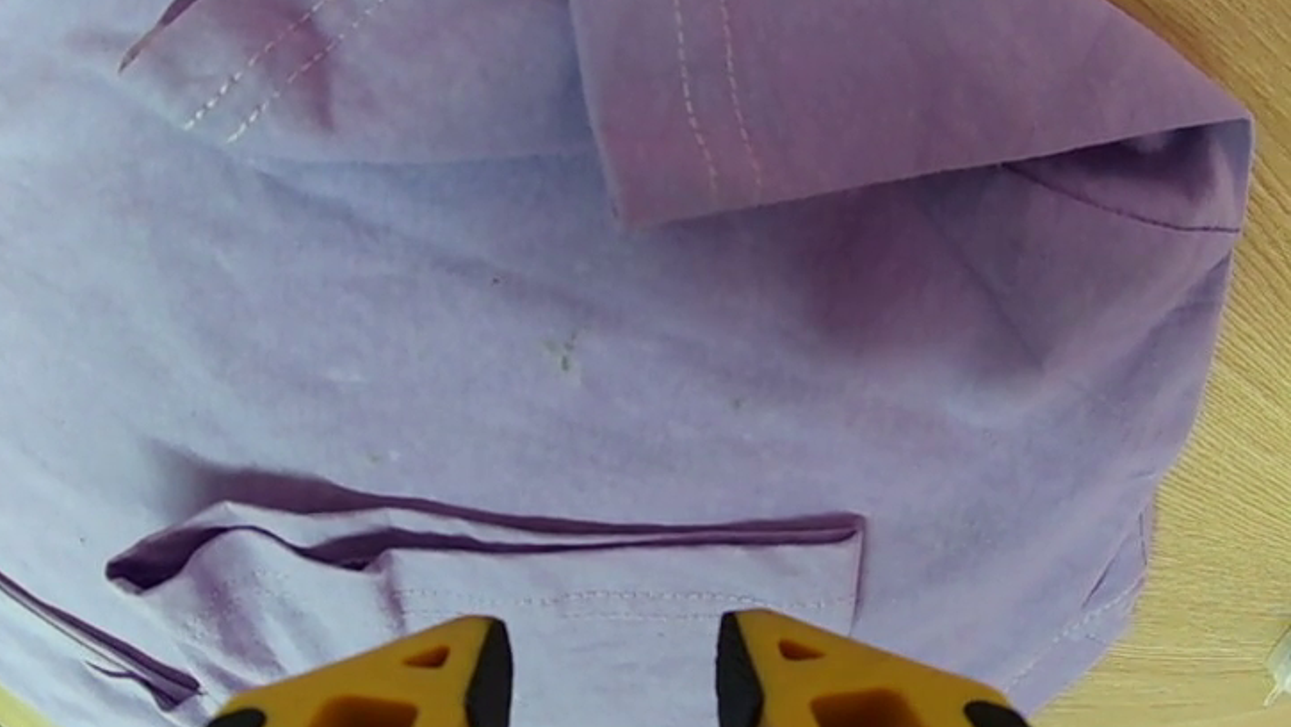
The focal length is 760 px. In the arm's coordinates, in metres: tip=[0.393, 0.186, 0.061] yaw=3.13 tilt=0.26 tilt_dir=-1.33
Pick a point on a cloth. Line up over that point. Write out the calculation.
Cloth: at (522, 193)
Going straight down, the gripper lands at: (634, 471)
Gap right in the picture ≈ -0.020 m
Gap up in the picture ≈ 0.053 m
Picture right, in the arm's axes = (cos(yaw), sin(yaw)) = (cos(3.13), sin(3.13)) = (-1.000, 0.012)
Picture up, in the arm's axes = (-sin(yaw), cos(yaw)) = (-0.012, -1.000)
Move = gap right × picture right + gap up × picture up = -0.020 × (-1.000, 0.012) + 0.053 × (-0.012, -1.000) = (0.019, -0.053) m
Goal = tip + move = (0.393, 0.186) + (0.019, -0.053) = (0.412, 0.133) m
Distance to move = √(0.019² + (-0.053)²) = 0.056 m
Lined up to begin with (within 0.02 m)? 0.056 ≥ 0.02, so no
